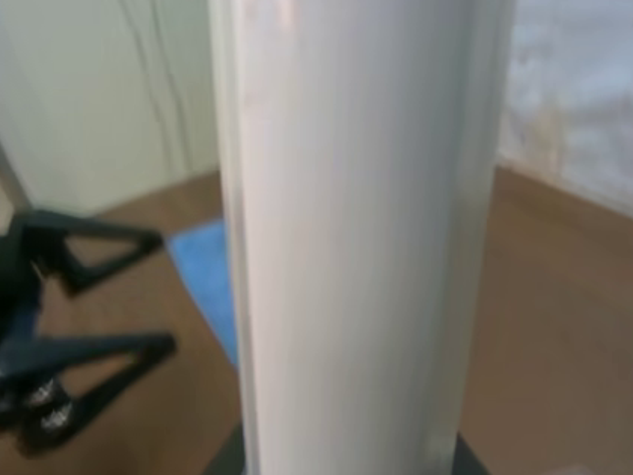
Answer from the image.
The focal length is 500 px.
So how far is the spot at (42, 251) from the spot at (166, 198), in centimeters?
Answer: around 51.5 centimetres
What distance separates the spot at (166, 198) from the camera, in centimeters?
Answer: around 82.8 centimetres
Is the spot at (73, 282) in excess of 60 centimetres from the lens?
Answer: no
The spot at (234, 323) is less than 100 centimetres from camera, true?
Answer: yes
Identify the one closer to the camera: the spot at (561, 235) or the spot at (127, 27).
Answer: the spot at (561, 235)
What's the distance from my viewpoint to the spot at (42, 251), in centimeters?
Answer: around 32.3 centimetres
